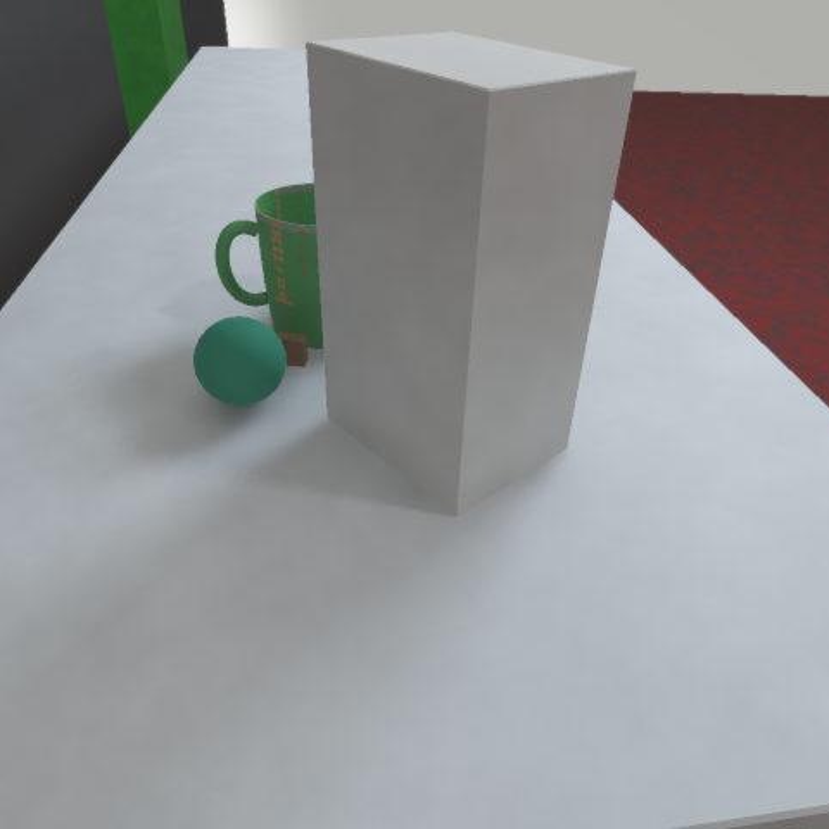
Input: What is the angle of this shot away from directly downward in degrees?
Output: Approximately 55°.
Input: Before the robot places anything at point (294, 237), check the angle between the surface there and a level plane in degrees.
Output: Approximately 90°.
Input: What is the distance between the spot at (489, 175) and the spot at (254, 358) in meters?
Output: Approximately 0.208 m.
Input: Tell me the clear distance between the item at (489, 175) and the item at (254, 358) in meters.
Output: Approximately 0.031 m.
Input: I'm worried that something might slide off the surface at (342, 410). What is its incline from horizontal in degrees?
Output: Approximately 90°.
